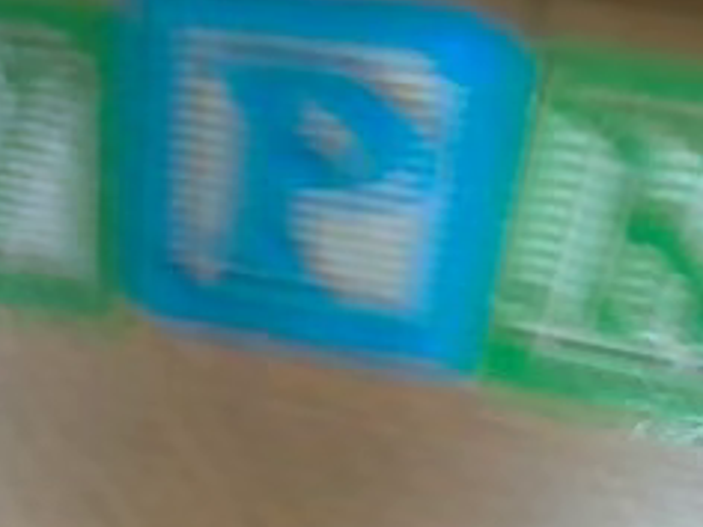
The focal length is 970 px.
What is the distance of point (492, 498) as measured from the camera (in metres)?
0.13

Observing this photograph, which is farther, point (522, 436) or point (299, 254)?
point (522, 436)

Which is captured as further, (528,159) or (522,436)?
(522,436)

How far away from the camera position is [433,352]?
84 millimetres

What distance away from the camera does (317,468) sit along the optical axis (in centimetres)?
12.8

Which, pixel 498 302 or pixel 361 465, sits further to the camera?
pixel 361 465

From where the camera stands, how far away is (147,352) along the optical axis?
0.407 feet

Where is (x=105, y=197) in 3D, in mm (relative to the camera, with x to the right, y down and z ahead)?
(-21, -6, 82)

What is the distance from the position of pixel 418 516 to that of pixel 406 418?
16 mm

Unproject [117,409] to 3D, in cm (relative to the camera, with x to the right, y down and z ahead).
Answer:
(-3.2, 2.0, 12.8)

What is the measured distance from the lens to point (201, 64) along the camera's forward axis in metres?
0.08

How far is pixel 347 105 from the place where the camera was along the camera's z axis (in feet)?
0.25

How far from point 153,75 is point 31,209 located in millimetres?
17

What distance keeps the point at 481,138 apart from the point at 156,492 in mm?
80

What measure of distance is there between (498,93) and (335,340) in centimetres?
2.5

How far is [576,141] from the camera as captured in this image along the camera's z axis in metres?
0.08

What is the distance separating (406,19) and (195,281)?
2.8cm

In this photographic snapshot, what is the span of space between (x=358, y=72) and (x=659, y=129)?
0.075 ft

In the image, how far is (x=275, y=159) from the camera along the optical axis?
0.258ft

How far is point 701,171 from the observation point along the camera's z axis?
0.250 feet

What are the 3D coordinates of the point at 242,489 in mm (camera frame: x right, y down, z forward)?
(-15, 31, 132)
